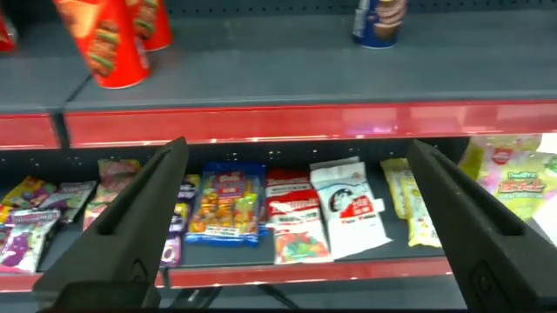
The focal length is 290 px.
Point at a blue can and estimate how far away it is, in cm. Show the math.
Position in the image: (379, 13)
Edge pixels: (354, 24), (401, 24)
Span in pixels = 401 - 354 = 47 px
True span ~ 6.5 cm
Distance = focal length * true span / span in pixels = 290 * 6.5 / 47 = 40.1 cm
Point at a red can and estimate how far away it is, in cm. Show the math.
Position in the image: (97, 18)
Edge pixels: (80, 49), (131, 23)
Span in pixels = sqrt((131 - 80)**2 + (49 - 23)**2) = 57 px
True span ~ 6.4 cm
Distance = focal length * true span / span in pixels = 290 * 6.4 / 57 = 32.6 cm
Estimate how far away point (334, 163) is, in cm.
74.5
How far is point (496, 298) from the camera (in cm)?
7.5
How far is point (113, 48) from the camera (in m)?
0.320
